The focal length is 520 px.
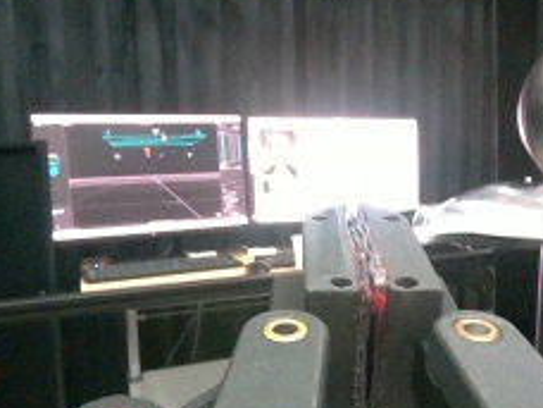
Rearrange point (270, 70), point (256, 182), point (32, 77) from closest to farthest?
point (256, 182) < point (32, 77) < point (270, 70)

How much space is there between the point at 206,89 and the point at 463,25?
125.0 cm

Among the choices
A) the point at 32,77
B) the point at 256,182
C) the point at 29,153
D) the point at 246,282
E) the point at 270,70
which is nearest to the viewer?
the point at 246,282

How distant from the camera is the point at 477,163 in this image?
2.398 metres

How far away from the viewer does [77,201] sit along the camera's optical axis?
1.422 meters

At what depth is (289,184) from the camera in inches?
64.19

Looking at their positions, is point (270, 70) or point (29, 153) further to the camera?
point (270, 70)

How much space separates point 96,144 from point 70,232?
0.814ft

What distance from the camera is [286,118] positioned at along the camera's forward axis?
63.67 inches

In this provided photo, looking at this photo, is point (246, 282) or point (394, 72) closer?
point (246, 282)

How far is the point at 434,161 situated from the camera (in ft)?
7.585

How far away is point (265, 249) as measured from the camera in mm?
1617

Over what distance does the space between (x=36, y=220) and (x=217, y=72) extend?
0.878 metres

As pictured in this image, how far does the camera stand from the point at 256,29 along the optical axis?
199.4cm

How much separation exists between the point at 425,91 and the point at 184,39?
1066 millimetres

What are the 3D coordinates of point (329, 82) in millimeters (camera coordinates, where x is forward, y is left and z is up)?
(2115, -241, 492)

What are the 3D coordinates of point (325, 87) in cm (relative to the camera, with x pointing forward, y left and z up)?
(210.8, -22.1, 47.1)

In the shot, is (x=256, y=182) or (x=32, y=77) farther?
(x=32, y=77)

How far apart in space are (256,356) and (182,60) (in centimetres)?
194.6

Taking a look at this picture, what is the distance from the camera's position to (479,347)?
6.6 centimetres

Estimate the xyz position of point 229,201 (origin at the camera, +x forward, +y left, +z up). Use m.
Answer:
(1.578, 0.123, 0.006)

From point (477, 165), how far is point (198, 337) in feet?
4.955

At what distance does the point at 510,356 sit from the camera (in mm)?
64
